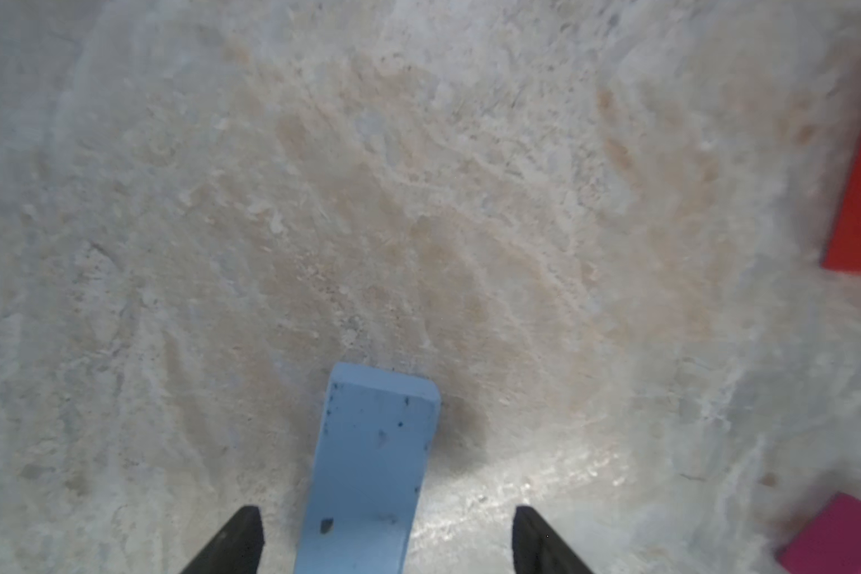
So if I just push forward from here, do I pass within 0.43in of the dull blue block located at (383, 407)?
no
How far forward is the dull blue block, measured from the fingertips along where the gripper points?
Estimated 0.3in.
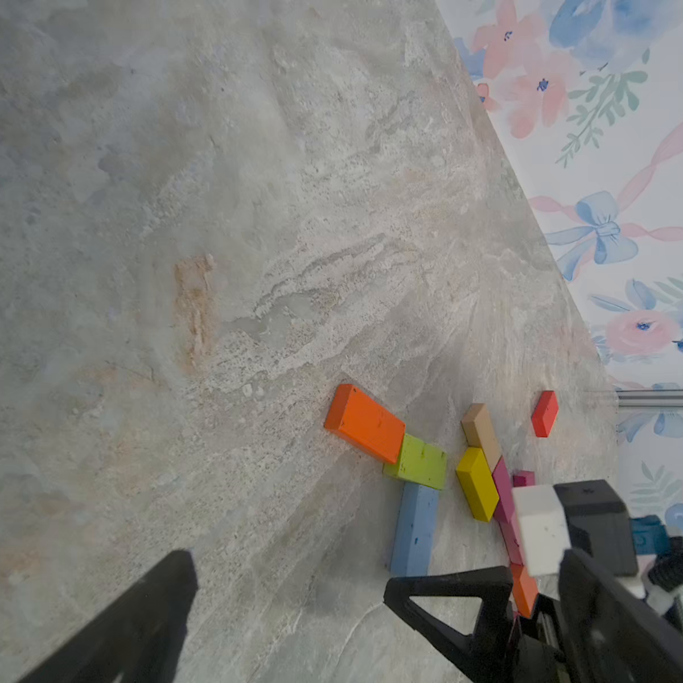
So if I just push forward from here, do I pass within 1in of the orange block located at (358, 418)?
no
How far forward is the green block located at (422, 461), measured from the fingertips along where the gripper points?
Estimated 6.2in.
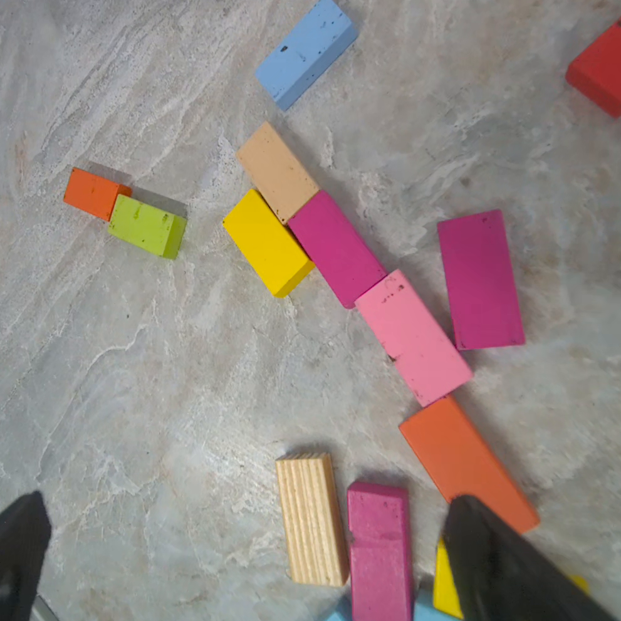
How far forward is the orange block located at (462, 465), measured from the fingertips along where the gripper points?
Estimated 3.1in.
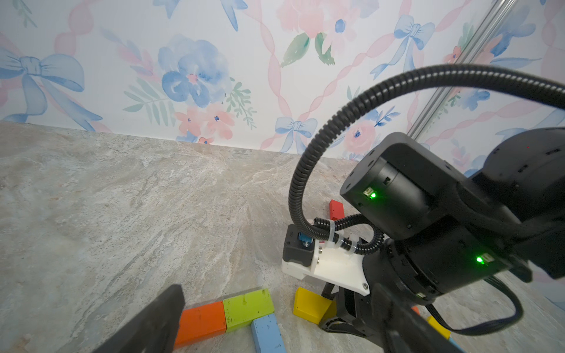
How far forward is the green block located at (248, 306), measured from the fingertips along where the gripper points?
Estimated 3.3in.
